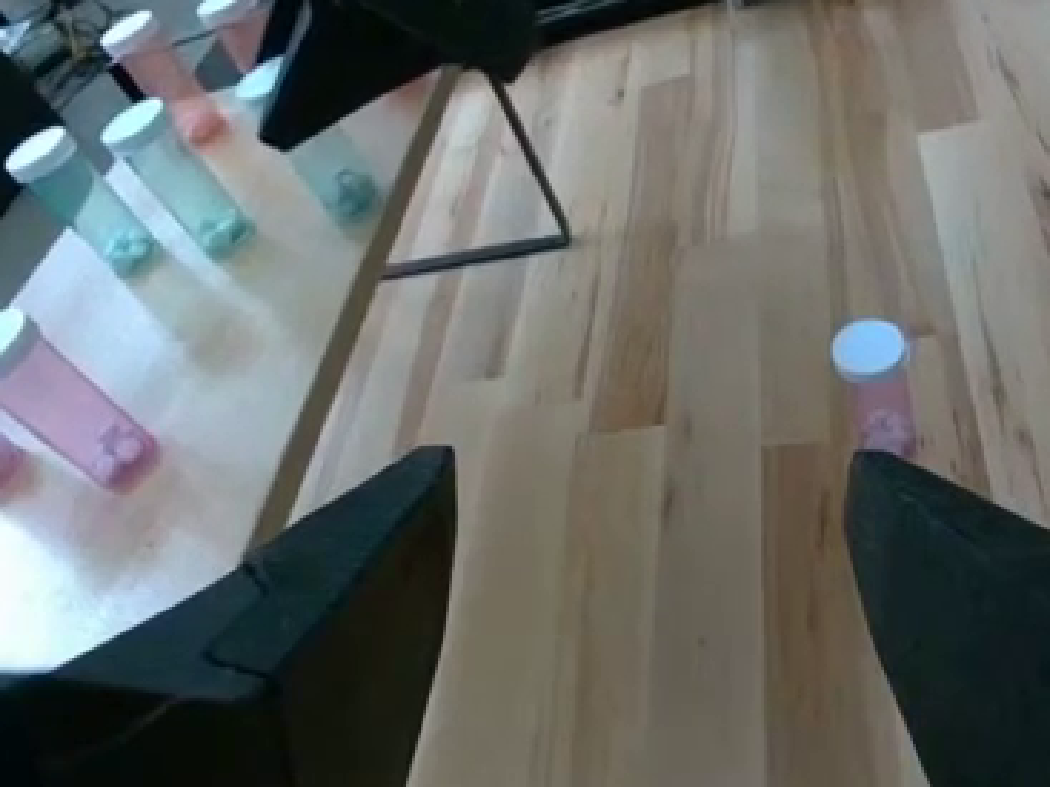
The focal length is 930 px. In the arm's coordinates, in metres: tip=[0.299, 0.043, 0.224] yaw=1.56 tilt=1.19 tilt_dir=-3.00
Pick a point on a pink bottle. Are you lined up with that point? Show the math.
Pink bottle: pixel (10, 364)
Spot straight below the gripper: below the image
Gap right in the image: about -0.205 m
Gap up in the image: about 0.126 m
Image right, in the arm's axes = (cos(yaw), sin(yaw)) = (cos(1.56), sin(1.56)) = (0.011, 1.000)
Image up, in the arm's axes = (-sin(yaw), cos(yaw)) = (-1.000, 0.011)
Move = gap right * image right + gap up * image up = -0.205 * (0.011, 1.000) + 0.126 * (-1.000, 0.011) = (-0.128, -0.204) m
Target = tip + move = (0.299, 0.043) + (-0.128, -0.204) = (0.171, -0.161) m
Length of the move = sqrt((-0.128)^2 + (-0.204)^2) = 0.241 m
Lined up (within 0.02 m)? 0.241 >= 0.02, so no
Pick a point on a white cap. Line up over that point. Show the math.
White cap: pixel (874, 341)
Spot straight below the gripper: below the image
Gap right in the image: about 0.037 m
Gap up in the image: about 0.179 m
Image right, in the arm's axes = (cos(yaw), sin(yaw)) = (cos(1.56), sin(1.56)) = (0.011, 1.000)
Image up, in the arm's axes = (-sin(yaw), cos(yaw)) = (-1.000, 0.011)
Move = gap right * image right + gap up * image up = 0.037 * (0.011, 1.000) + 0.179 * (-1.000, 0.011) = (-0.179, 0.039) m
Target = tip + move = (0.299, 0.043) + (-0.179, 0.039) = (0.120, 0.082) m
Length of the move = sqrt((-0.179)^2 + 0.039^2) = 0.183 m
Lined up already (within 0.02 m)? 0.183 >= 0.02, so no
